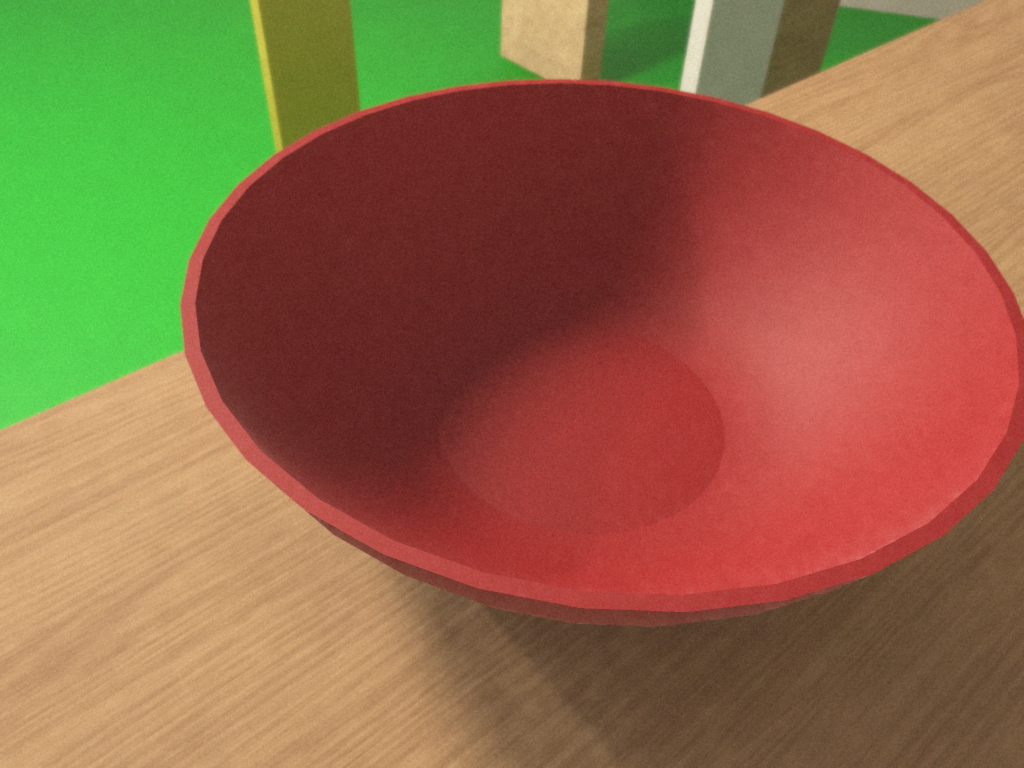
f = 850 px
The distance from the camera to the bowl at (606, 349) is 25.3 centimeters.
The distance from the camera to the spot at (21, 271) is 148.4 centimeters.
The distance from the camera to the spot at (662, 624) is 14.0 centimeters.
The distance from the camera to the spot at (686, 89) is 159.3 centimeters.
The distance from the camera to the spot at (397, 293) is 24.8 centimeters.
